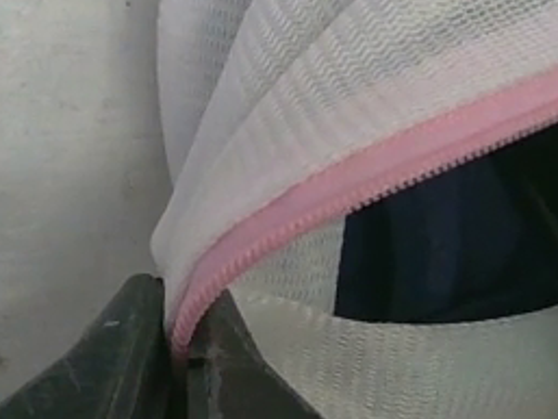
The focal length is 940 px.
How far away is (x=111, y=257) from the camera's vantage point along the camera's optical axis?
0.619ft

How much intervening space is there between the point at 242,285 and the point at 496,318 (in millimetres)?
54

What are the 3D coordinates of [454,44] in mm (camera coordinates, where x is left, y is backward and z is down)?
(-23, -125, -22)

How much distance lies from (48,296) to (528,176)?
9.4 centimetres

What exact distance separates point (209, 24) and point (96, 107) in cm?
3.0

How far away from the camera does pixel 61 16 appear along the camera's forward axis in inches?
7.10

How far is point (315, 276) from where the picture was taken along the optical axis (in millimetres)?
166

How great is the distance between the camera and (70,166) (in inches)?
7.22

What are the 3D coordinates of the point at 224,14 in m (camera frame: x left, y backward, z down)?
(0.010, -0.170, -0.036)

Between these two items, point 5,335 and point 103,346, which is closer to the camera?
point 103,346

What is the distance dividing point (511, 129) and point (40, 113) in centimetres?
9.6

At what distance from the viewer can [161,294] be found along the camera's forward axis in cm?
13.3

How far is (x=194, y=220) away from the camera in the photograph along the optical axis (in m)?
0.13

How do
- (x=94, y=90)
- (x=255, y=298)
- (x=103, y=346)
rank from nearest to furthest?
(x=103, y=346)
(x=255, y=298)
(x=94, y=90)

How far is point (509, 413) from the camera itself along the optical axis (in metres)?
0.17

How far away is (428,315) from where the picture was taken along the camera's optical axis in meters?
0.18

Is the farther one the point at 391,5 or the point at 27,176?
the point at 27,176

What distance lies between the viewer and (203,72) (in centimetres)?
17.3

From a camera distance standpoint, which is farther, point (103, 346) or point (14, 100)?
point (14, 100)

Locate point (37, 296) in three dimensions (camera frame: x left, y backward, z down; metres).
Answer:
(0.047, -0.182, 0.017)

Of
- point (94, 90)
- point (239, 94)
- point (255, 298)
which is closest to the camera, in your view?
point (239, 94)
